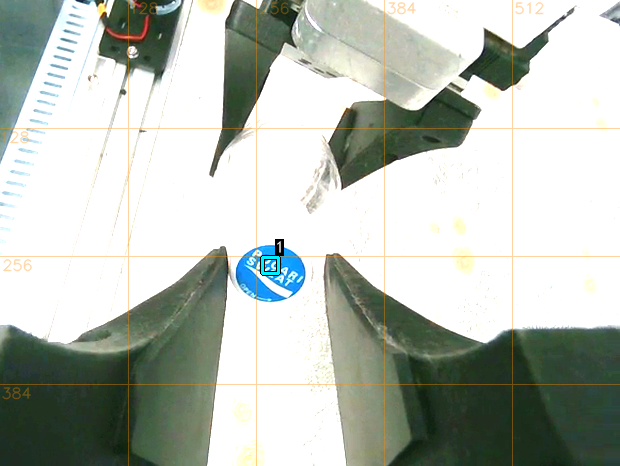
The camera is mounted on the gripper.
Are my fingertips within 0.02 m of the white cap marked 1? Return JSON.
{"result": true}

